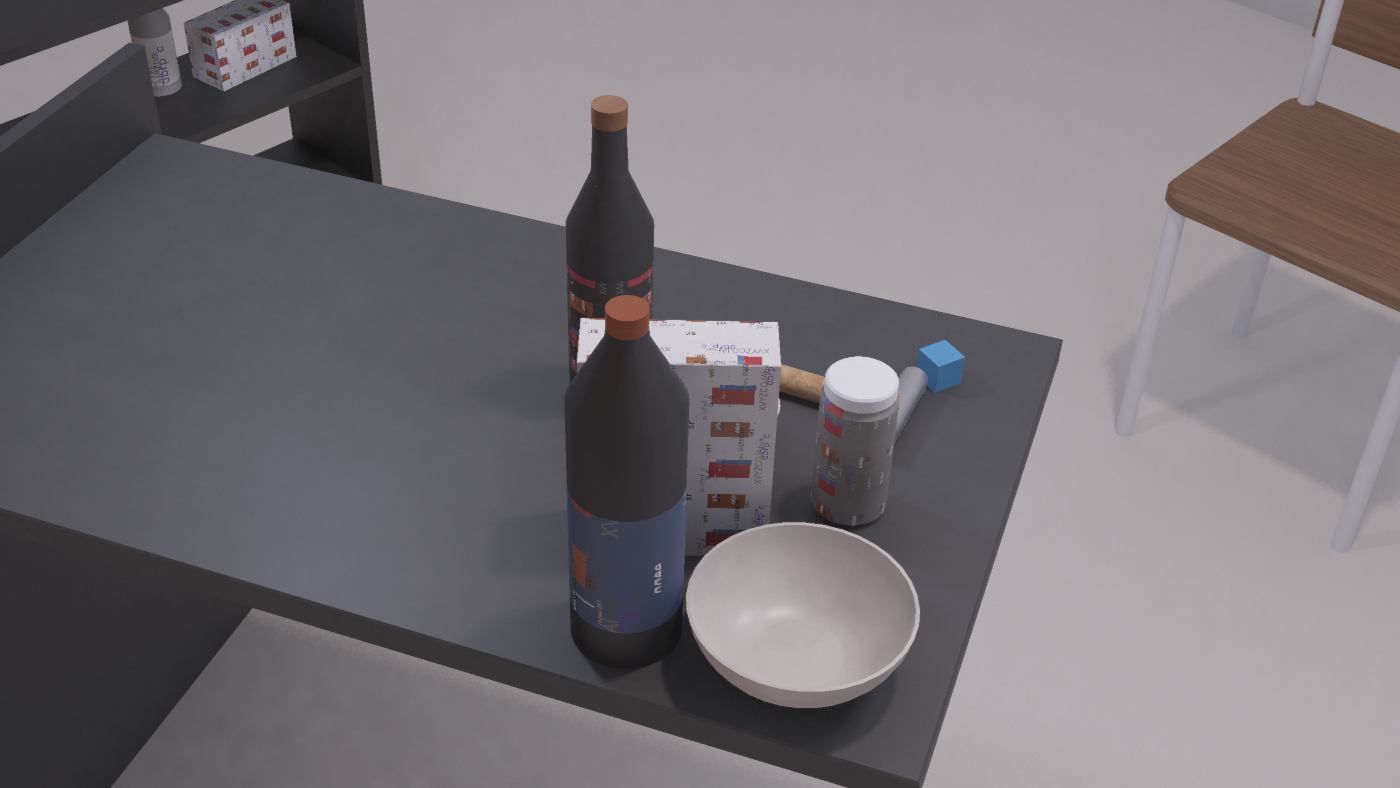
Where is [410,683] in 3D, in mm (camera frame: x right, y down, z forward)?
(-392, 392, 2297)

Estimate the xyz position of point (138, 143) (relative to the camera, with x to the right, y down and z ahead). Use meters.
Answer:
(-0.624, -0.278, 1.882)

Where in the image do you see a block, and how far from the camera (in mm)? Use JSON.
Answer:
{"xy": [941, 365], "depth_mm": 1564}

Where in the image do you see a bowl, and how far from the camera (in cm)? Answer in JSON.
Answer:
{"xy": [802, 613], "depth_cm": 134.8}

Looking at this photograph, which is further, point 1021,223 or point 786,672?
point 1021,223

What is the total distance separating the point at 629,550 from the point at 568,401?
0.123 meters

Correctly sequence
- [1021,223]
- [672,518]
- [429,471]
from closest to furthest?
[672,518]
[429,471]
[1021,223]

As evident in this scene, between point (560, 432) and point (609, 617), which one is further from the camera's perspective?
point (560, 432)

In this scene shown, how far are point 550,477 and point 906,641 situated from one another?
36.6cm

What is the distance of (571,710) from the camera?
2268 mm

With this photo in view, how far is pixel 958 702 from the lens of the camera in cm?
229.9

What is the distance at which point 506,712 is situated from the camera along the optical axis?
226.2 cm

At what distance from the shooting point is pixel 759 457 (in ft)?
4.380

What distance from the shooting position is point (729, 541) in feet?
4.367

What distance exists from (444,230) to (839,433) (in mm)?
586

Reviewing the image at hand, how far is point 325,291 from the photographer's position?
1679 millimetres

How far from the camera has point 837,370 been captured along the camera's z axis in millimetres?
1376

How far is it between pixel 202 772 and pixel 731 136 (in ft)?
5.846

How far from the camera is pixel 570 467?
1.207 meters
